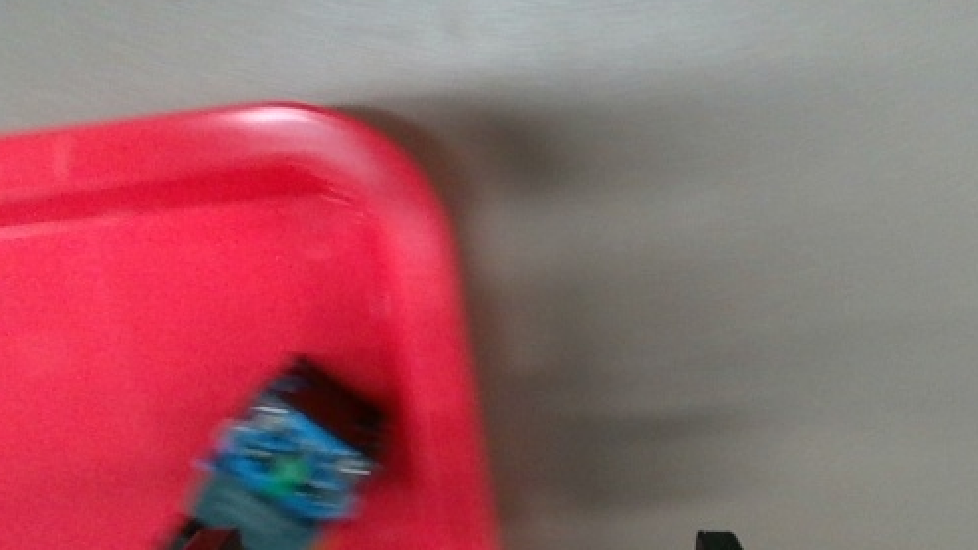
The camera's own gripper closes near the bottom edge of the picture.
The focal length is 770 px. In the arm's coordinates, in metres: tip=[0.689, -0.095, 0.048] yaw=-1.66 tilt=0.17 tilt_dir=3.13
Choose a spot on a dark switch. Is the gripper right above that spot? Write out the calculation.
Dark switch: pixel (292, 465)
Where the gripper would land: (476, 479)
Gap right in the image ~ -0.045 m
Gap up in the image ~ 0.005 m
Image right, in the arm's axes = (cos(yaw), sin(yaw)) = (cos(-1.66), sin(-1.66)) = (-0.089, -0.996)
Image up, in the arm's axes = (-sin(yaw), cos(yaw)) = (0.996, -0.089)
Move = gap right * image right + gap up * image up = -0.045 * (-0.089, -0.996) + 0.005 * (0.996, -0.089) = (0.009, 0.044) m
New position = tip + move = (0.689, -0.095) + (0.009, 0.044) = (0.698, -0.051) m
Distance to move = sqrt(0.009**2 + 0.044**2) = 0.045 m
Lined up (within 0.02 m)? 0.045 >= 0.02, so no
